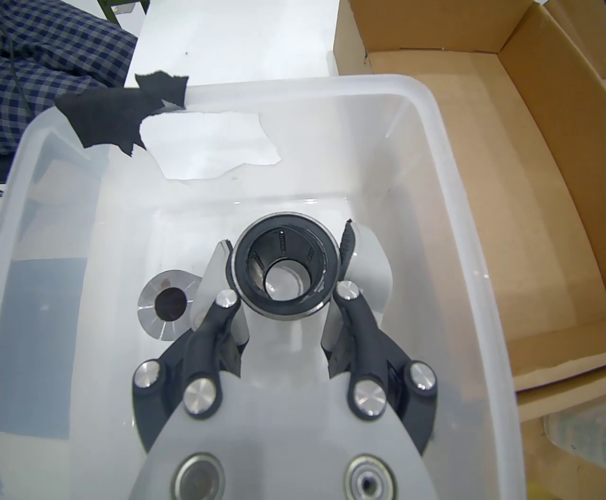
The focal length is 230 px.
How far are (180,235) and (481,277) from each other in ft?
0.647

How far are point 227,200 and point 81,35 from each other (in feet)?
1.557

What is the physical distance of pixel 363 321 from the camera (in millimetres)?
78

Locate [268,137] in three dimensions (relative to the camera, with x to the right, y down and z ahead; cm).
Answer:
(-1.4, -6.1, 12.8)

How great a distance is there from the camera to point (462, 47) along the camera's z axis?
0.772 feet

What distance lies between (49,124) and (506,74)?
1.357 ft

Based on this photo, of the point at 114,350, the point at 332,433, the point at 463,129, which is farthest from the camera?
the point at 463,129

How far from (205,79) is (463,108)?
0.277 meters

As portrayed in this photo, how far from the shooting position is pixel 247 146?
133 millimetres

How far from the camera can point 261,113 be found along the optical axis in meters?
0.112

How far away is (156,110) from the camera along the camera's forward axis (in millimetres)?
106

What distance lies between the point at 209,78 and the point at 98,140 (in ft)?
0.580

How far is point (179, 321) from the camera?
0.396ft

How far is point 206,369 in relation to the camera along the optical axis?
0.064m

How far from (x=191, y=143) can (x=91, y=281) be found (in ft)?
0.456

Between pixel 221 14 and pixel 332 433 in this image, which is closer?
pixel 332 433

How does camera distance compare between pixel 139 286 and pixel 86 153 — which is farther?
pixel 139 286

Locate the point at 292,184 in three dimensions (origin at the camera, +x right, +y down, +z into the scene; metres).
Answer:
(-0.001, -0.046, 0.177)

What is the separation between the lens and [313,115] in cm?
11.5

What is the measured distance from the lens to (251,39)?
10.18 inches

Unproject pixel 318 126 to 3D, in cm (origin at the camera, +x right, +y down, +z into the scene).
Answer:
(1.4, -6.4, 12.2)

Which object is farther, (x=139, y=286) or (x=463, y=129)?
(x=463, y=129)

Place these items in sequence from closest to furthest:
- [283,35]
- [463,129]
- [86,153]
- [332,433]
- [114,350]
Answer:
[332,433] < [86,153] < [114,350] < [463,129] < [283,35]
